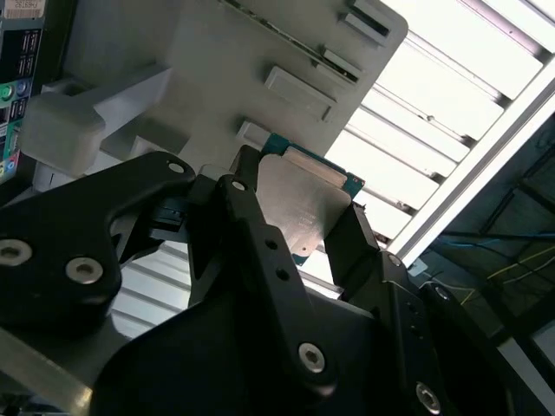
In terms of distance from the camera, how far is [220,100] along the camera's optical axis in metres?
0.275

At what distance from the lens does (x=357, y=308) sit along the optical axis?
0.305 feet

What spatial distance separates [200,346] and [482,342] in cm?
7.8

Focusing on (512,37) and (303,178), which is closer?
(303,178)

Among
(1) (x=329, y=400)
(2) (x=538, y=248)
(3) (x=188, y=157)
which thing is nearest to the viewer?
(1) (x=329, y=400)

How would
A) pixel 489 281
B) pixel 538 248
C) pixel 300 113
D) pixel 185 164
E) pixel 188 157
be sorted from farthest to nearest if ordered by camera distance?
pixel 489 281, pixel 538 248, pixel 188 157, pixel 300 113, pixel 185 164

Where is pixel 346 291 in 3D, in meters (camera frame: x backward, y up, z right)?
(-0.124, -0.031, 0.025)

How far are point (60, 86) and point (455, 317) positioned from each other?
0.283 meters

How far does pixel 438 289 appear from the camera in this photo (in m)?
0.111

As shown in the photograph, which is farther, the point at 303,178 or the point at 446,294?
the point at 303,178

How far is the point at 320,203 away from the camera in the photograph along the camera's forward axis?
0.466 ft

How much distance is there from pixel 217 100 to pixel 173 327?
23.8 cm

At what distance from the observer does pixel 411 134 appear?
0.969 ft

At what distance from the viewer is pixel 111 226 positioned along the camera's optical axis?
3.02 inches

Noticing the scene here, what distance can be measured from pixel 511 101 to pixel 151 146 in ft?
0.958

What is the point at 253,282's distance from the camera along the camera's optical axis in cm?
7.4

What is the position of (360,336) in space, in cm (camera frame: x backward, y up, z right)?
(-8.2, -3.1, 2.0)

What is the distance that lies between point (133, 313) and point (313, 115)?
31.1 centimetres

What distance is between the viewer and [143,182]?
0.301 ft

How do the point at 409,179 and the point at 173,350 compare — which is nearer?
the point at 173,350

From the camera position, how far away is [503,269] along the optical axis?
4.534ft

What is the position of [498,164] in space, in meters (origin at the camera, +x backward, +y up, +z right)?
(-0.303, 0.038, 0.198)

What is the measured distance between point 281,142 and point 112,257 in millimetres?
83
